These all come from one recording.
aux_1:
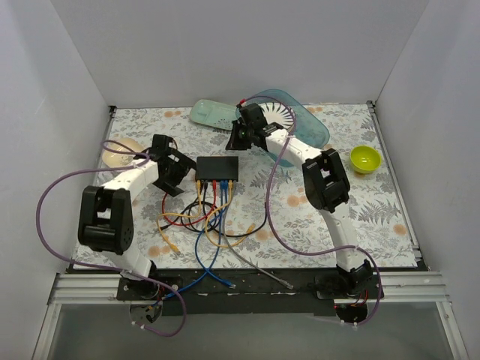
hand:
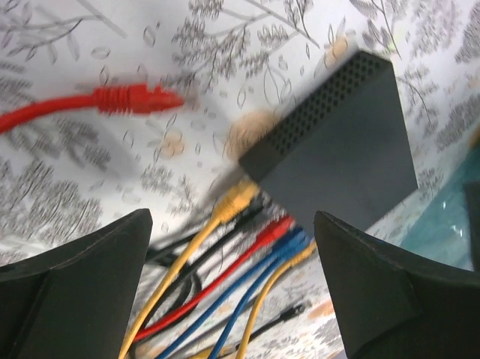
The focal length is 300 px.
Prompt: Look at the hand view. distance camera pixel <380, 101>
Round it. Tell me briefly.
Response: The depth is 17 centimeters.

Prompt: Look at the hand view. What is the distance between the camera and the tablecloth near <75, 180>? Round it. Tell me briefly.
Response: It's about 15 centimeters away.

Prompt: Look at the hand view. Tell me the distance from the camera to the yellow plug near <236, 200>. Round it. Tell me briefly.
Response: Close to 18 centimeters.

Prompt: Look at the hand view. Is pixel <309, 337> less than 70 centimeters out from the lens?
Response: yep

